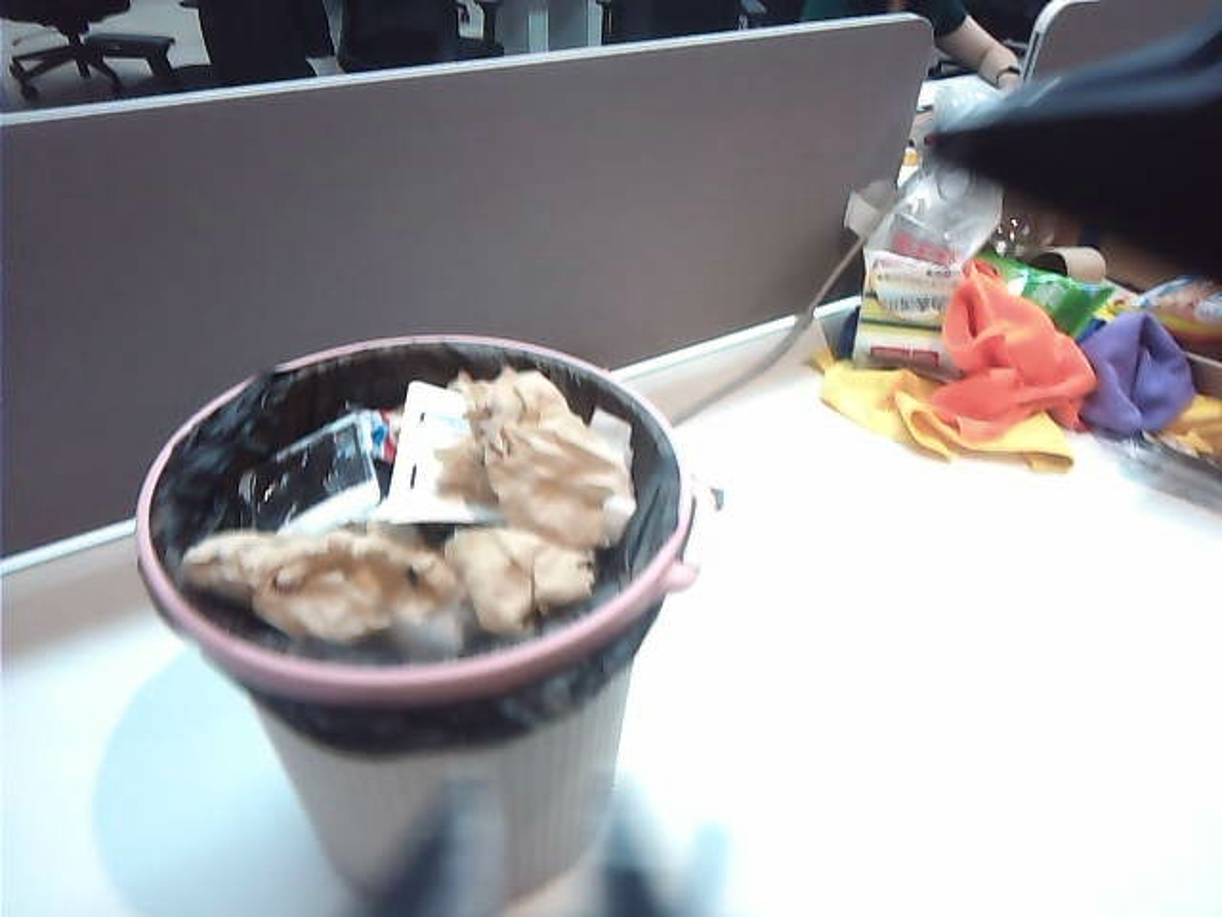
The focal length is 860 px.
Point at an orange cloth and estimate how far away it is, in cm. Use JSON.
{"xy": [1020, 367], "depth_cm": 88.6}
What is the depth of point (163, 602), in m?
0.343
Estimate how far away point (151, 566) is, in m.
0.354
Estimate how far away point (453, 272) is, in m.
0.753
